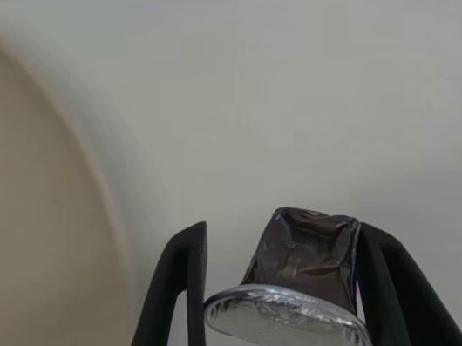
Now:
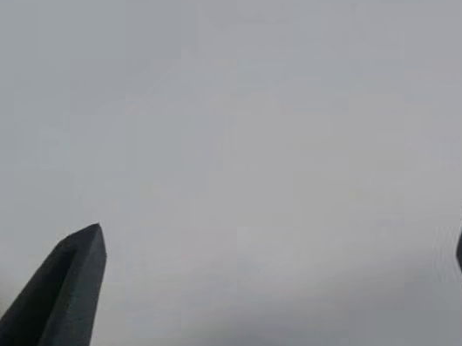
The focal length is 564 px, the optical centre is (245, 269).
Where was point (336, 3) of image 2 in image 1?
out of view
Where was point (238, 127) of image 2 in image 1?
out of view
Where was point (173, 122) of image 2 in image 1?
out of view
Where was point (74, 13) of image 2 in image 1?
out of view
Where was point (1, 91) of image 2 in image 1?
out of view
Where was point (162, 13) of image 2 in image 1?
out of view
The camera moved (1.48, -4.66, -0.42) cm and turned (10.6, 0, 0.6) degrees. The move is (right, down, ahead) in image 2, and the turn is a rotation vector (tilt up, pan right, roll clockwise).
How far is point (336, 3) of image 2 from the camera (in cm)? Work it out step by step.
In image 1: out of view, so can't triangulate
Estimated depth ≈ 20.4 cm
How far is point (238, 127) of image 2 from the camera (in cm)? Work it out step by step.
In image 1: out of view, so can't triangulate
Estimated depth ≈ 20.7 cm
